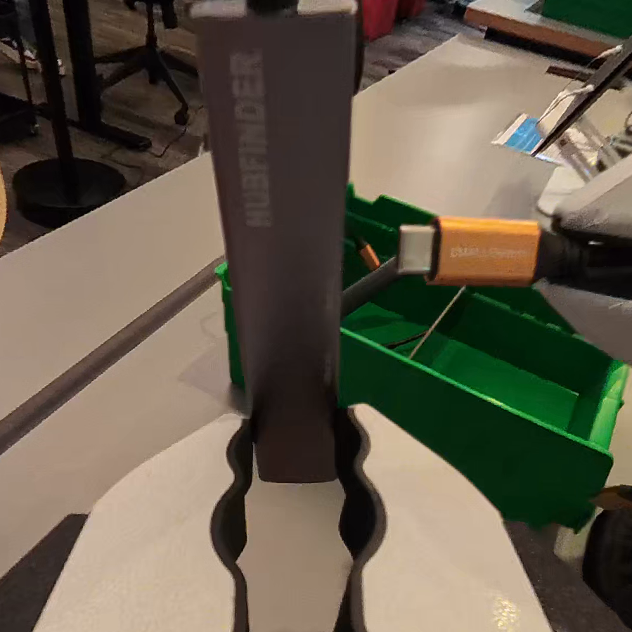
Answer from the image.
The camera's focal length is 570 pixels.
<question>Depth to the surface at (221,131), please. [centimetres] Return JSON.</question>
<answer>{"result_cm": 9.3}</answer>
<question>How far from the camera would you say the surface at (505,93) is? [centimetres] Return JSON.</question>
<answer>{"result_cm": 143.0}</answer>
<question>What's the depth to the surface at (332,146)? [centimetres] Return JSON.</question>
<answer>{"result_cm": 9.5}</answer>
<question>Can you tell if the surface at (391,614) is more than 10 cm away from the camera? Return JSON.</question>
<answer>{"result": false}</answer>
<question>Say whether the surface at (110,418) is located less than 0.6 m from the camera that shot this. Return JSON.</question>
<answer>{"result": true}</answer>
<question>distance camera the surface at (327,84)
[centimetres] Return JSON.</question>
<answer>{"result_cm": 9.0}</answer>
